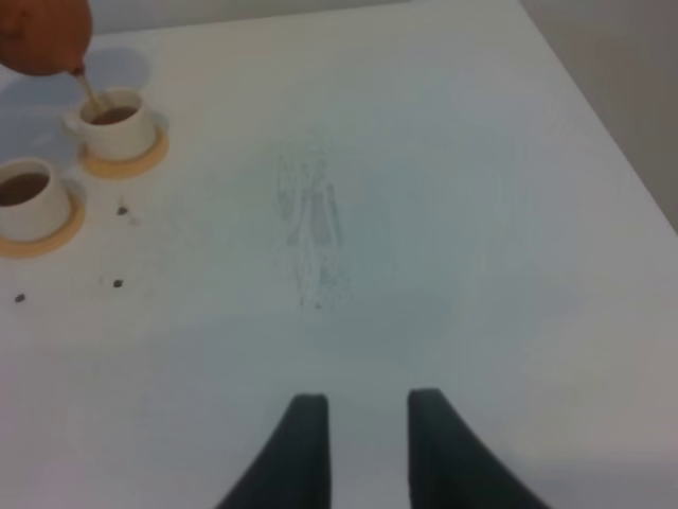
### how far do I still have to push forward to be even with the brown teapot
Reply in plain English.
Roughly 34.6 cm ahead of the tips.

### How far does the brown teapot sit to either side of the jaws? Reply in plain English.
Should be 19.3 cm left.

